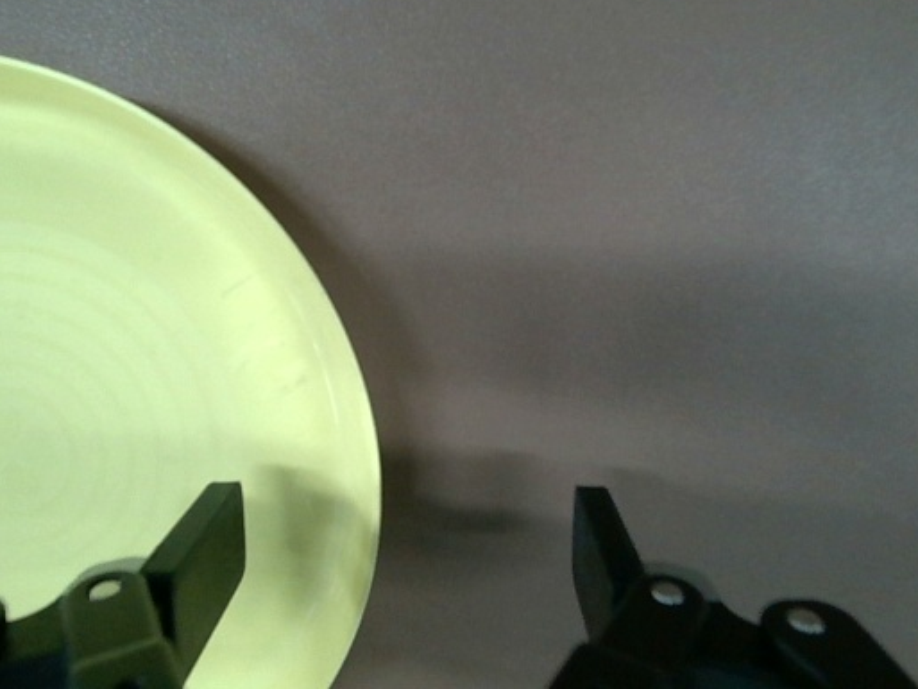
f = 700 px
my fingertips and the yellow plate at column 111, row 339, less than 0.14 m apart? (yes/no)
Yes
